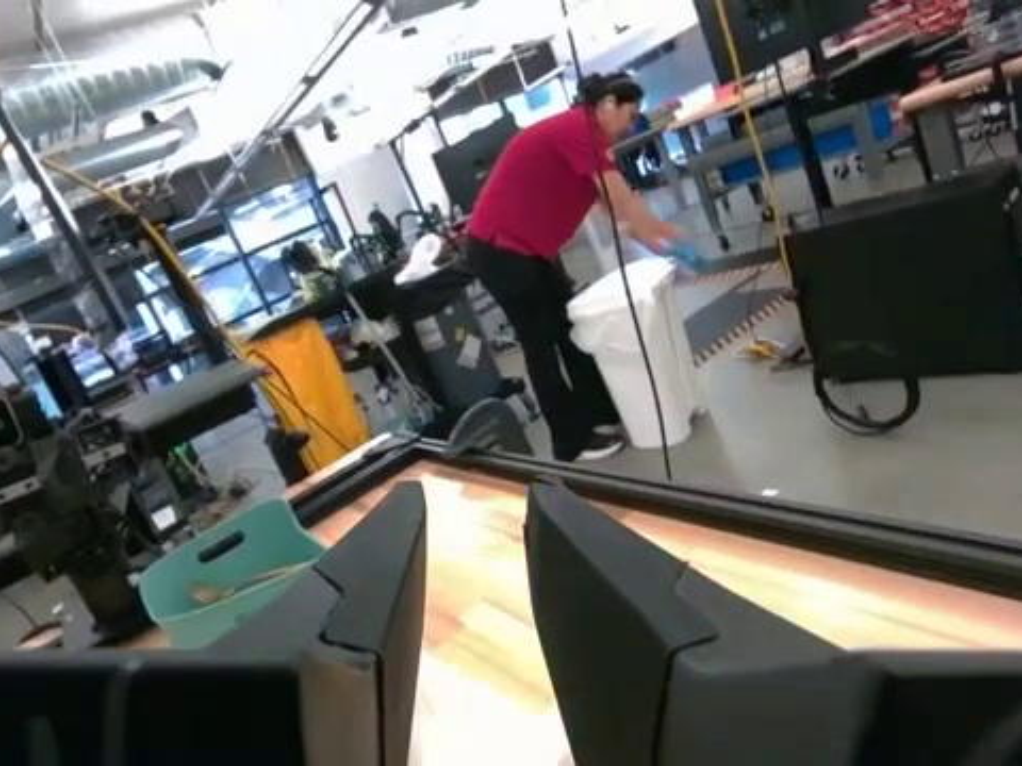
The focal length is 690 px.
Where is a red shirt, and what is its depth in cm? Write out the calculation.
Pixel: (541, 190)
Edges: (501, 157), (590, 207)
Size in the image = √((590 - 501)² + (207 - 157)²) = 102 px
Physical size ≈ 33.7 cm
Depth = focal length · physical size / size in the image = 690 · 33.7 / 102 = 228.0 cm
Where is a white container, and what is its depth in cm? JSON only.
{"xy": [599, 309], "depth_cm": 229.0}
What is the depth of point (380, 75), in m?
4.761
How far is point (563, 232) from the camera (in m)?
2.303
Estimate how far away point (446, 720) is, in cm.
38.8
